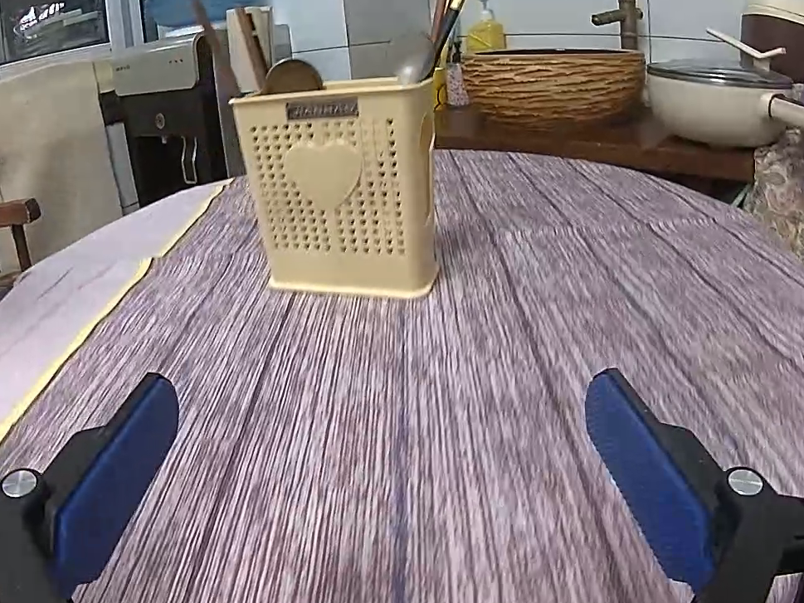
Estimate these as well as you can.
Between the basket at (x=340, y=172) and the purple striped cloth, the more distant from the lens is the basket.
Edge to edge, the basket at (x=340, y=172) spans 135 mm.
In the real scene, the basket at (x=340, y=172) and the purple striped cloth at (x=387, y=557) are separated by 244 mm, point to point.
